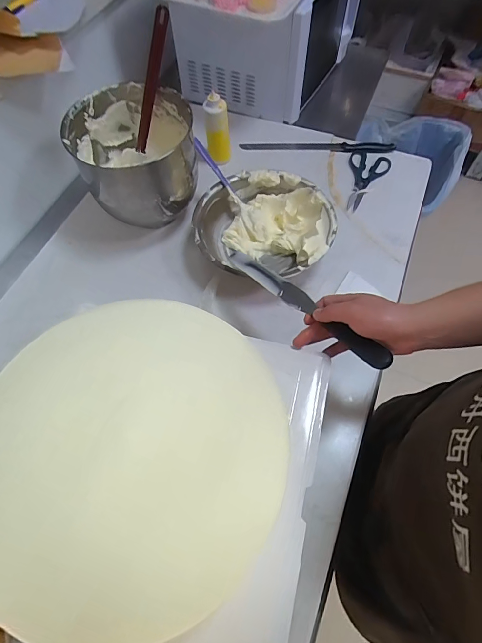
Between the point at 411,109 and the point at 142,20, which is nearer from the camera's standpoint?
the point at 142,20

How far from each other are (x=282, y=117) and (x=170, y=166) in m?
0.414

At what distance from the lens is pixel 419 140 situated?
51.42 inches

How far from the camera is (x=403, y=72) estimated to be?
147.6 centimetres

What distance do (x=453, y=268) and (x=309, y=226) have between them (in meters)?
1.607

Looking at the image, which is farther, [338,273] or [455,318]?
[338,273]

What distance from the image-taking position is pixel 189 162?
0.691m

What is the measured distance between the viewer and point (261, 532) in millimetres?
329

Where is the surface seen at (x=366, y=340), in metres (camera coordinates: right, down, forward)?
(0.152, 0.023, 0.449)

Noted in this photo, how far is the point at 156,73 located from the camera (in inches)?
24.96

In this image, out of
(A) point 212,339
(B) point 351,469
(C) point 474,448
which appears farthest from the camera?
(B) point 351,469

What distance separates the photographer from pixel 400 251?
29.52 inches

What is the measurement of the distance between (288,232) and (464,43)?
4.292 ft

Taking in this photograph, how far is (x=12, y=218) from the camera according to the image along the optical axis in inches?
34.19

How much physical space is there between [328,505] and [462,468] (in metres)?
0.290

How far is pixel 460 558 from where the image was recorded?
0.931 ft

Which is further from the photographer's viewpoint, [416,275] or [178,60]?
[416,275]

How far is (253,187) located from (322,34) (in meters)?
0.431

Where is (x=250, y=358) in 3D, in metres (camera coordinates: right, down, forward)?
(0.009, 0.039, 0.388)

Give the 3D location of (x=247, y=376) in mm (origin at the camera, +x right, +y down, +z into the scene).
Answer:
(7, 58, 385)

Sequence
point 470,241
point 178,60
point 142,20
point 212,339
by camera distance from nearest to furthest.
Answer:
1. point 212,339
2. point 142,20
3. point 178,60
4. point 470,241

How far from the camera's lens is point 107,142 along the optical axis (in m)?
0.735

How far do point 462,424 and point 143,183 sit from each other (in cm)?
56.5
